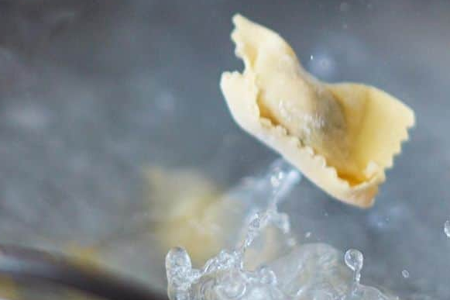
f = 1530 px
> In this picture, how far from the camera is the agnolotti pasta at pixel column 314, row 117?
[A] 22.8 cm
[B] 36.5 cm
[B]
